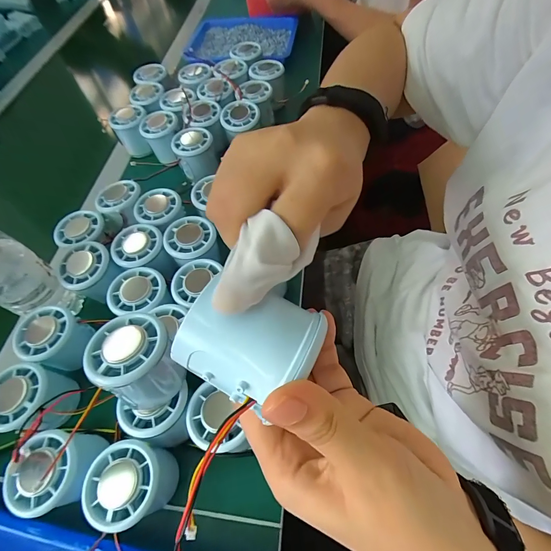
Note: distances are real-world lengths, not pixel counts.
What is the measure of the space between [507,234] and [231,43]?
0.70 metres

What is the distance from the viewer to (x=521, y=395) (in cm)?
20.9

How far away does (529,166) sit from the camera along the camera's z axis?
226mm

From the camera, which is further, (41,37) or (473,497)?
(41,37)

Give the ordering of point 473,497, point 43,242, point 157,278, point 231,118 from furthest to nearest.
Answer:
point 43,242, point 231,118, point 157,278, point 473,497

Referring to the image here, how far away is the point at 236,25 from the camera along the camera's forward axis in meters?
0.69

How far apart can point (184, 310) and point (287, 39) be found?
0.64 meters

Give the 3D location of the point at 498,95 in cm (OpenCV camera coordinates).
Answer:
(17.2, -13.9, 23.7)

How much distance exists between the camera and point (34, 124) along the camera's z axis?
0.93 m

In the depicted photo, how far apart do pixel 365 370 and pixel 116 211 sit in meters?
0.40

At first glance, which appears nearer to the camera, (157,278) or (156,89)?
(157,278)

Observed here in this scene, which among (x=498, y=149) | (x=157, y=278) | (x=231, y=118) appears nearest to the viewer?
(x=498, y=149)

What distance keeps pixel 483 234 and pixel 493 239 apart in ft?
0.04

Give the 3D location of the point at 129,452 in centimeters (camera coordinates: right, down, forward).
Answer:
(-11.5, 14.0, 24.3)

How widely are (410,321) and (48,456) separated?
388 millimetres

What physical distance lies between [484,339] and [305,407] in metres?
0.23

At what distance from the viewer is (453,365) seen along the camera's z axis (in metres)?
0.30

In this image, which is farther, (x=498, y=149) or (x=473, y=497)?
(x=498, y=149)

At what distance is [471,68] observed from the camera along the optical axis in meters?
0.24

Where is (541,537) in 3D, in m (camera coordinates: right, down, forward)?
(0.185, 0.182, 0.214)

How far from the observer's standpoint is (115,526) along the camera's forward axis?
219mm

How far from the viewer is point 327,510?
5.12 inches

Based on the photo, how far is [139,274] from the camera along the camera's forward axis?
32.5 centimetres
